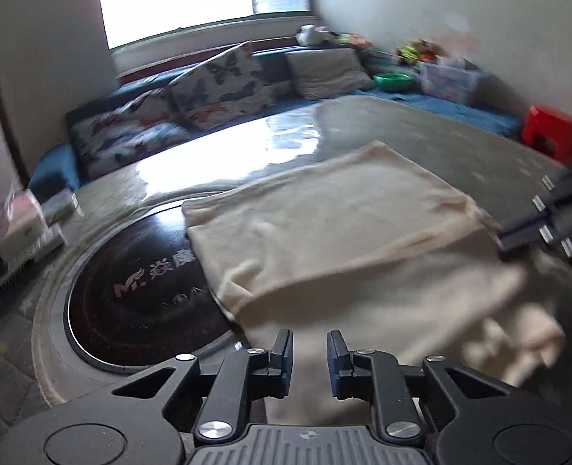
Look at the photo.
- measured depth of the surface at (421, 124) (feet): 2
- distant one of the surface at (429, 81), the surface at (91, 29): surface at (429, 81)
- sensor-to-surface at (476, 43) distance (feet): 6
